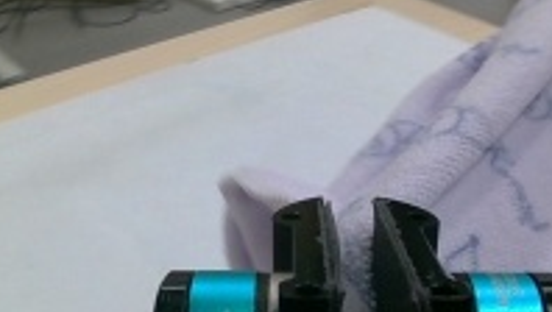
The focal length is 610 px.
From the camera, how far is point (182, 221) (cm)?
Its depth is about 28.4cm.

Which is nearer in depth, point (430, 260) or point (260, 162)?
Point (430, 260) sits closer.

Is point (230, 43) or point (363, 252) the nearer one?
Point (363, 252) is nearer the lens.

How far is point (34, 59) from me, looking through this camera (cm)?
About 183.2cm from the camera.

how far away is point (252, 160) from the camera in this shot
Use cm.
Somewhere near 33.0cm.

